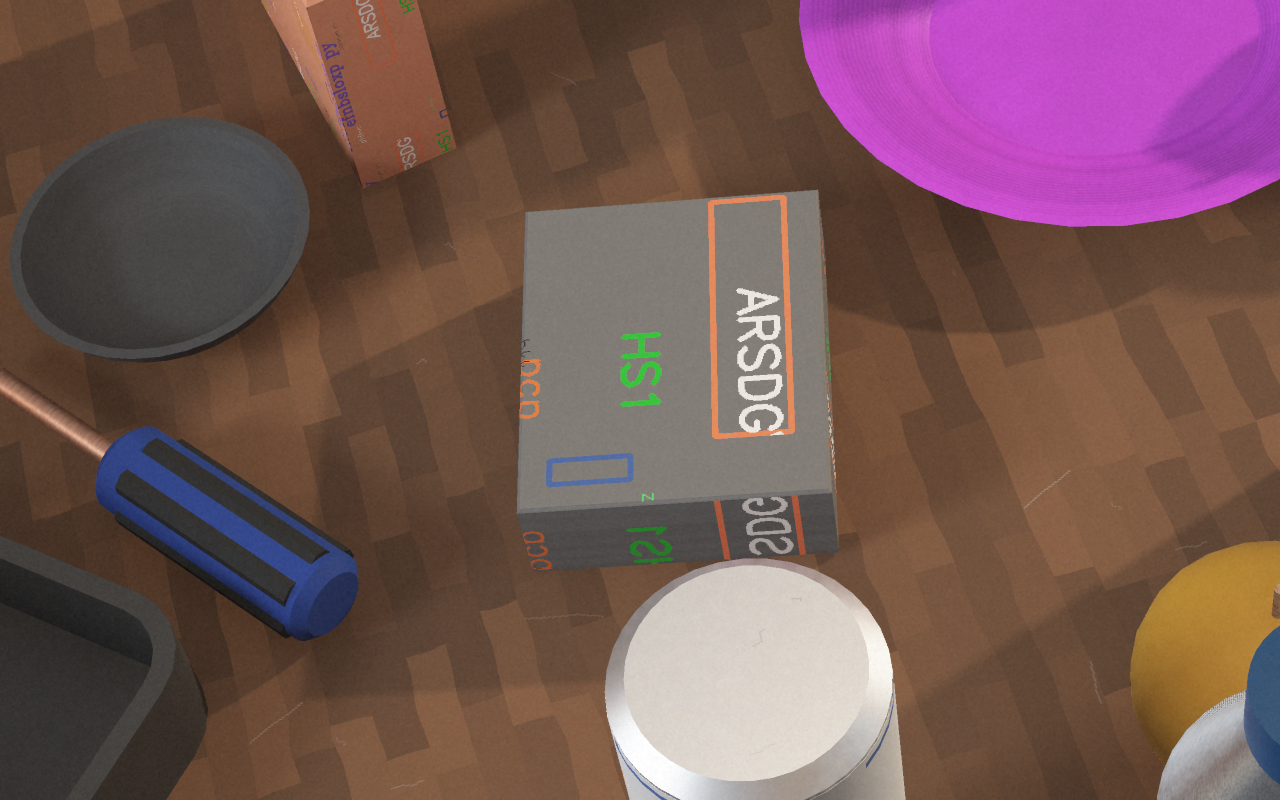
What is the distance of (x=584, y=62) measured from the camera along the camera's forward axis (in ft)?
2.60

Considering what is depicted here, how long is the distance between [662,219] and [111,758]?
19.2 cm

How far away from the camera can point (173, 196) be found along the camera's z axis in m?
0.78

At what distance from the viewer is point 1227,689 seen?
602 millimetres

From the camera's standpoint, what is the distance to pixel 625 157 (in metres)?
0.77

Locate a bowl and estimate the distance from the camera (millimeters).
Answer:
(160, 239), 769 millimeters

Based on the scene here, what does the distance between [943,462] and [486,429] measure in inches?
4.55

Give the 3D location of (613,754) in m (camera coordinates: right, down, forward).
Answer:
(-0.006, 0.083, 0.668)

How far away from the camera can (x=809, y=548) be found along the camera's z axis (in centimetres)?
69.0

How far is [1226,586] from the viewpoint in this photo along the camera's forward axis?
2.009 ft

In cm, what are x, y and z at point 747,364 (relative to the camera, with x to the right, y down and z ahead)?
(2.6, -0.9, 69.3)

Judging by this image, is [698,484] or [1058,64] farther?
[1058,64]

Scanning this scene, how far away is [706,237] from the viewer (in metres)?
0.72

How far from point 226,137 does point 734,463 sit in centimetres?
18.2

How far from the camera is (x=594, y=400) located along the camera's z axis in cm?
69.2

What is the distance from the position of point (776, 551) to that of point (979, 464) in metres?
0.06

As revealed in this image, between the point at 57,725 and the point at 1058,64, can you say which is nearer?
the point at 57,725

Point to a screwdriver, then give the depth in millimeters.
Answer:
[210, 521], 690 millimeters

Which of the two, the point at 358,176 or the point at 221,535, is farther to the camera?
the point at 358,176
